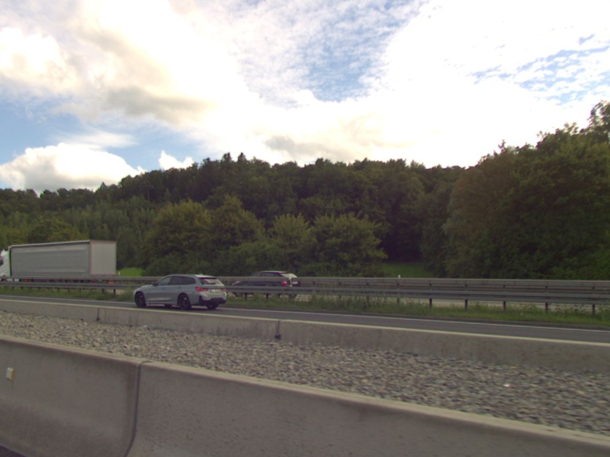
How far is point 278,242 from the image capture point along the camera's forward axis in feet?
161

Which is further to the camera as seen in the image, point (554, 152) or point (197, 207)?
point (197, 207)

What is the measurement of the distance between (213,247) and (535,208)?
94.2ft

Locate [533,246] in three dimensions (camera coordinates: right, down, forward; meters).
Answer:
(14.20, 1.17, 36.53)

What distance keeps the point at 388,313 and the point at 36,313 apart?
47.1 ft

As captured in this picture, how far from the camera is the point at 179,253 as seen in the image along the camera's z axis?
5828cm

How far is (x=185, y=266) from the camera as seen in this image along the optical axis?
55.2m

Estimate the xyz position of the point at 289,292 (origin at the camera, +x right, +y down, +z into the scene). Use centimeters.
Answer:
(-72, 279, 2478)

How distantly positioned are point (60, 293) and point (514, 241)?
29.3 metres

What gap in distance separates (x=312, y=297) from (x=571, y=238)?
61.5ft

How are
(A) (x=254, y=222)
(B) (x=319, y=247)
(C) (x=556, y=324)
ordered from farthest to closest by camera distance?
(A) (x=254, y=222)
(B) (x=319, y=247)
(C) (x=556, y=324)

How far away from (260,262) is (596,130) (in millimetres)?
28820

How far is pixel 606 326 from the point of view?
55.7 ft

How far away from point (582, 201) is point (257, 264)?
25.0 meters

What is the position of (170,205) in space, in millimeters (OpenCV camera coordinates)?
(-15151, -2465, 61760)

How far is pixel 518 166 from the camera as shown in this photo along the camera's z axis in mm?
35995

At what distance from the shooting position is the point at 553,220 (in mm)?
34988

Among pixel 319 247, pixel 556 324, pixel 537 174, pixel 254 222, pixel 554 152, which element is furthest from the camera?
pixel 254 222

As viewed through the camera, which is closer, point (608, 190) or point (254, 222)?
point (608, 190)

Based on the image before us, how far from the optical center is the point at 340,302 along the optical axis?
74.2 ft

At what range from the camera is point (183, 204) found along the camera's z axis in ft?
202

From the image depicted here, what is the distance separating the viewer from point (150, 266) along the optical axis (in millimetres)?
60537

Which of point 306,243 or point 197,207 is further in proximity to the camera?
point 197,207
